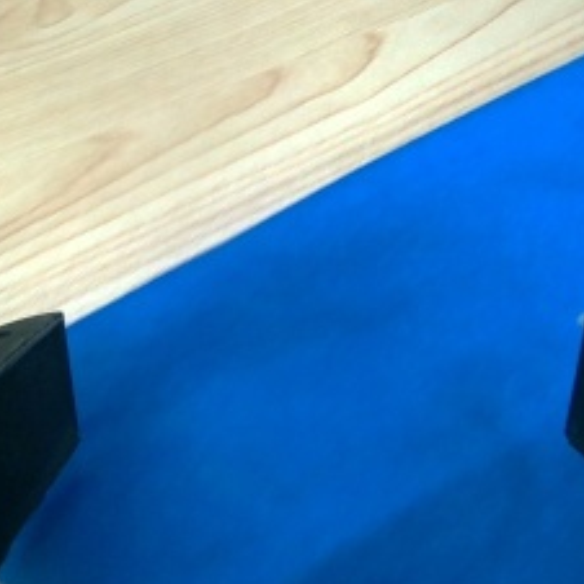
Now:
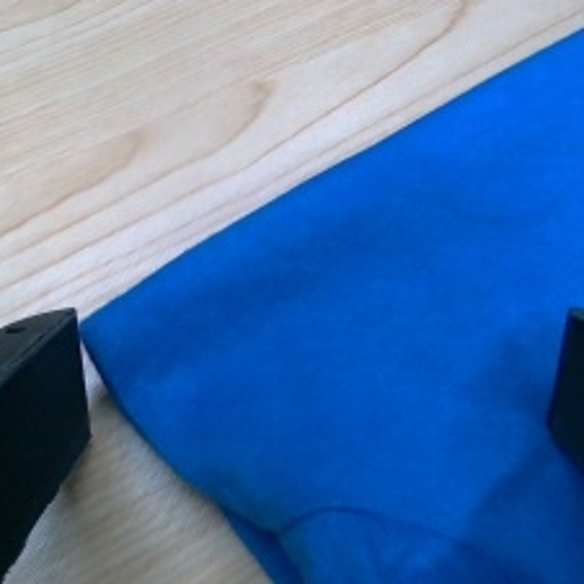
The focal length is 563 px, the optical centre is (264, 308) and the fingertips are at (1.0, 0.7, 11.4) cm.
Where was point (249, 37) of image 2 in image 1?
out of view
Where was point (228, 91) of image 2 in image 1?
[347, 40]
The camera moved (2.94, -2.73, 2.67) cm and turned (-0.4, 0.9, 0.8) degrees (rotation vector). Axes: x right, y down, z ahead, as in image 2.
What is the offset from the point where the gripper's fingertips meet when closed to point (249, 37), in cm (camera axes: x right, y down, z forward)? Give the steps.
In image 1: out of view, so can't triangulate
Depth by eye ≈ 14.7 cm
Right of the camera = (x − centre x) × depth / focal length = (249 − 264) × 14.7 / 563 = -0.4 cm
Down from the camera = (y − centre y) × depth / focal length = (37 − 308) × 14.7 / 563 = -7.1 cm
Offset = (right, down, depth) − fingertips = (-0.4, -7.1, 14.7) − (1.0, 0.7, 11.4) = (-1.4, -7.8, 3.3) cm
Would closing now pinch that exact spot? no
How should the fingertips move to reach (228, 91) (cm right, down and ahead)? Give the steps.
In image 1: (347, 40)
Lens distortion: small
Corrected for the turn = (347, 40) rotated by (0.4, -0.9, -0.8) degrees = (334, 35)
Parallax in x = 334 − 228 = 106 px
Pixels from centre = 334 − 264 = 70 px
Depth = (focal length × move right − pixels from centre × move ahead) / parallax = (563 × 2.94 − 70 × 2.67) / 106 = (1655.22 − 186.9) / 106 = 1468.32 / 106 = 13.9 cm
Right of the camera = (x − centre x) × depth / focal length = (228 − 264) × 13.9 / 563 = -0.9 cm
Down from the camera = (y − centre y) × depth / focal length = (91 − 308) × 13.9 / 563 = -5.4 cm
Offset = (right, down, depth) − fingertips = (-0.9, -5.4, 13.9) − (1.0, 0.7, 11.4) = (-1.9, -6.1, 2.5) cm
Would closing now pinch that exact spot? no
